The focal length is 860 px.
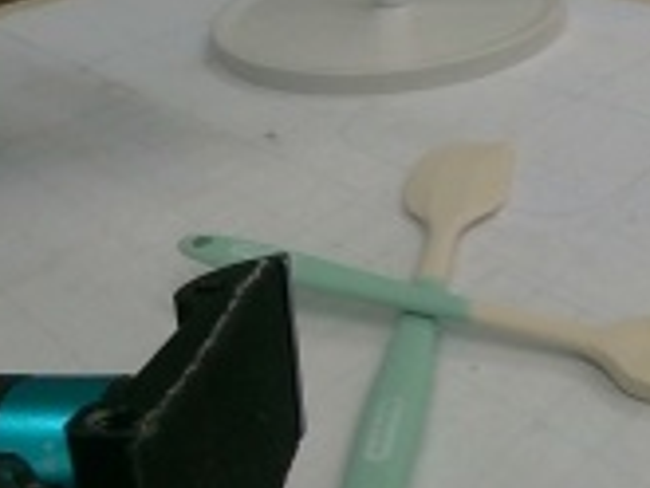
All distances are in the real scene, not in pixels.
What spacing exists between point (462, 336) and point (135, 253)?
5.46 inches

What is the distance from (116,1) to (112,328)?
383mm

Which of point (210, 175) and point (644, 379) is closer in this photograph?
point (644, 379)

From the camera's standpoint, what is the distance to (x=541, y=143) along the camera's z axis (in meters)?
0.37

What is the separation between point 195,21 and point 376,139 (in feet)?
0.73

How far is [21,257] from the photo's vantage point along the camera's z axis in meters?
0.36

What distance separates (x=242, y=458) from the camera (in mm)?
89

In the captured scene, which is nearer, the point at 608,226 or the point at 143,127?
the point at 608,226

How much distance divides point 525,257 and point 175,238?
0.14 meters

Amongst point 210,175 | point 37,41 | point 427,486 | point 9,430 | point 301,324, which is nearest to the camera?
point 9,430

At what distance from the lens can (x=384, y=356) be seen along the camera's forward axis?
269 millimetres

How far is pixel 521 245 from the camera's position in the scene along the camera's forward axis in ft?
1.00

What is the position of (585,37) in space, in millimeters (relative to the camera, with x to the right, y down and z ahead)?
(144, -115, 461)

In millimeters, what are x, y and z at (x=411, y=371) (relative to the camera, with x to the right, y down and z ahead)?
(26, 38, 251)

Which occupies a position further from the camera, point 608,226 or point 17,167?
point 17,167

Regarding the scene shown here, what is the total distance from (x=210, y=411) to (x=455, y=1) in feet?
1.50

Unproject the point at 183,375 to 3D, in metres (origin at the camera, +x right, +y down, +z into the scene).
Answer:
(-0.012, 0.012, 0.079)

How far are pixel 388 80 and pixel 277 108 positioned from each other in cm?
5.6

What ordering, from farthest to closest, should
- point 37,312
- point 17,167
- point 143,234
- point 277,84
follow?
point 277,84, point 17,167, point 143,234, point 37,312

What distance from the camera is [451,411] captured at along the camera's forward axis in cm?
24.3

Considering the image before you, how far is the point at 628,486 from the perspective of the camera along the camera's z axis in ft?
0.68

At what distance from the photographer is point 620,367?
0.23 m

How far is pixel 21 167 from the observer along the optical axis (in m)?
0.43
